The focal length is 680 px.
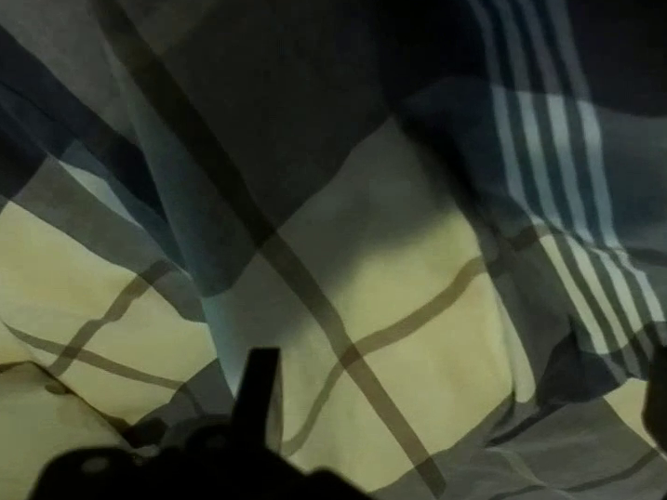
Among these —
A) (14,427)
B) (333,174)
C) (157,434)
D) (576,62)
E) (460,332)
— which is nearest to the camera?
(576,62)

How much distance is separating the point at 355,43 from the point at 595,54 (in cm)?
7.0

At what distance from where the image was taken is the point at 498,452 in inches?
16.92

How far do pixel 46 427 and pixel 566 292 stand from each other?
0.317 meters

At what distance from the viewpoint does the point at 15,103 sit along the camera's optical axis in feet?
0.759

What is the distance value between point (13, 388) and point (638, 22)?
15.29 inches

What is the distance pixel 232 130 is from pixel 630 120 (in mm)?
112

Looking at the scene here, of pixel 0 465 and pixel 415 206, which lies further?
pixel 0 465

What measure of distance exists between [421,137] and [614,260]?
0.094 meters

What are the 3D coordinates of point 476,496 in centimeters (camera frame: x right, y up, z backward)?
(10.4, -17.9, -48.6)

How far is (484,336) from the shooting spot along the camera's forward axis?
0.293m

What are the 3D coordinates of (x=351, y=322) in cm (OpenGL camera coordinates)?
(0.7, -2.9, -27.1)

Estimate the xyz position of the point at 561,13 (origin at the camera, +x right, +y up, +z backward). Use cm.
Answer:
(5.7, 5.9, -17.4)

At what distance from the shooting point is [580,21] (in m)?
0.173

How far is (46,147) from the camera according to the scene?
0.805ft

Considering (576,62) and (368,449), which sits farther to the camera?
(368,449)

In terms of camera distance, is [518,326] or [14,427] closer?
[518,326]

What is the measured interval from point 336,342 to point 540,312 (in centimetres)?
9.3

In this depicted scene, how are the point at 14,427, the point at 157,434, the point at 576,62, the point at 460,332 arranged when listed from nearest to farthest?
the point at 576,62, the point at 460,332, the point at 14,427, the point at 157,434

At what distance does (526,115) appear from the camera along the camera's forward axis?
218mm

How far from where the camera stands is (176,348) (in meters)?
0.408

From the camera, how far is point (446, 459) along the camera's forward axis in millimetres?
327

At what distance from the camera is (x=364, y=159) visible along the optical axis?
24.2cm
